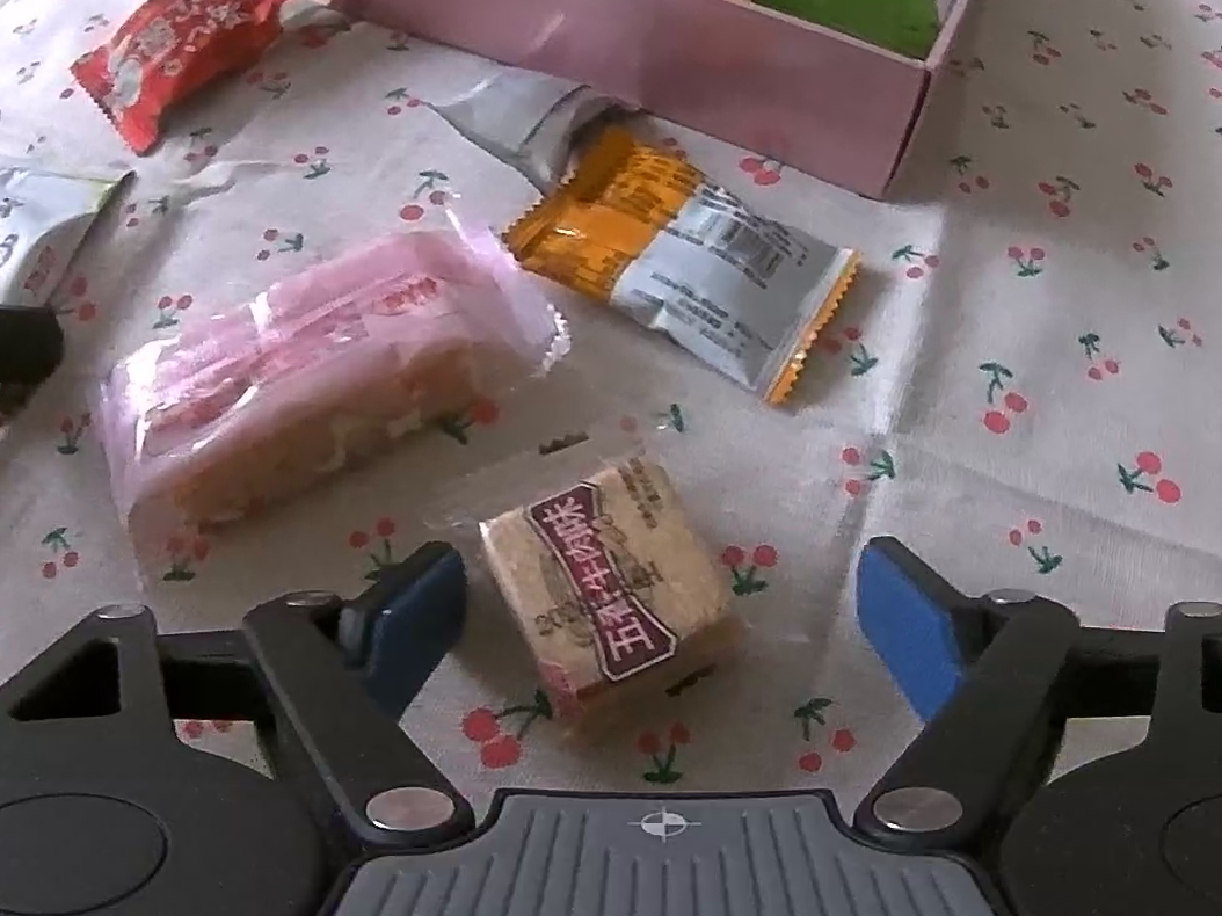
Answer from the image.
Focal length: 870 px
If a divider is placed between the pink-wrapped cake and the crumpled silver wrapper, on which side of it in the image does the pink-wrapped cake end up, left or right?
Left.
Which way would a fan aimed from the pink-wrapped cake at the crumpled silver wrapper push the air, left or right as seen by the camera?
Right.
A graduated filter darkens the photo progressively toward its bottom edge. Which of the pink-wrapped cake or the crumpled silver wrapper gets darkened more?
The pink-wrapped cake.
